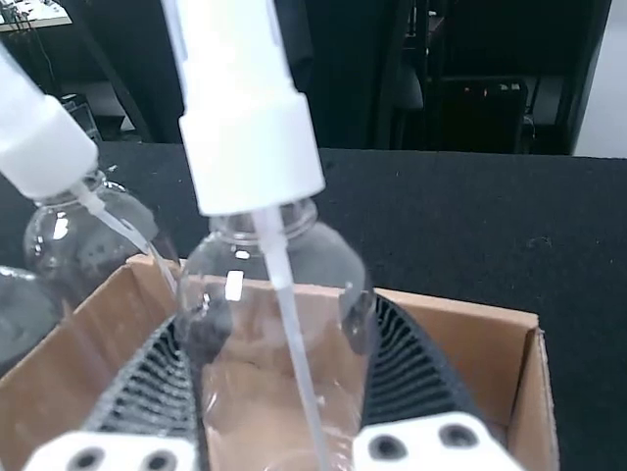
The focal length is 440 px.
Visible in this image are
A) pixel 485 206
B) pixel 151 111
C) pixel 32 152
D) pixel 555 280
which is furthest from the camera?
pixel 151 111

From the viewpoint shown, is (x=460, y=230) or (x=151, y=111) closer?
(x=460, y=230)

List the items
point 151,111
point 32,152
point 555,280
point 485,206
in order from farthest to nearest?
1. point 151,111
2. point 485,206
3. point 555,280
4. point 32,152

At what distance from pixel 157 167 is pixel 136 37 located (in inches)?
11.93

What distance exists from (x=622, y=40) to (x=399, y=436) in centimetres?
156.0

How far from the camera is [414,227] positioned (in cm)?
25.5

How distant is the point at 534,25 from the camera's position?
124.2cm

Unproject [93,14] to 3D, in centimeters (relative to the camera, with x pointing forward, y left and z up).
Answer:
(55.6, 26.7, 26.8)

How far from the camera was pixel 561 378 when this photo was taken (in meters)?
0.172

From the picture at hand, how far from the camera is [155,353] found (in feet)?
0.323

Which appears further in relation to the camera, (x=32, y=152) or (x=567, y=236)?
(x=567, y=236)

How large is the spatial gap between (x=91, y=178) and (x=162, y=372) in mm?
66

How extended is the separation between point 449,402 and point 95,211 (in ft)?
0.354

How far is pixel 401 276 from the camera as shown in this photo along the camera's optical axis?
0.226 meters

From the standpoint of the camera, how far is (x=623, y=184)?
260mm

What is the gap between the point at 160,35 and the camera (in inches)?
21.57

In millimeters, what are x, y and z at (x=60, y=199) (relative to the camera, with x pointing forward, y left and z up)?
(127, 70, 9)

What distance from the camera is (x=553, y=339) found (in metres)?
0.186

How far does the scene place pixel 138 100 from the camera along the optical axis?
2.064 feet

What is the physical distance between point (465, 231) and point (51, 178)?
0.201 m

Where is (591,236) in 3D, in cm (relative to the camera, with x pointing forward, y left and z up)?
(22.9, -14.5, -0.4)

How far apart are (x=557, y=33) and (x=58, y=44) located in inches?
68.14

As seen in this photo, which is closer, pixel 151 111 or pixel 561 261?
pixel 561 261
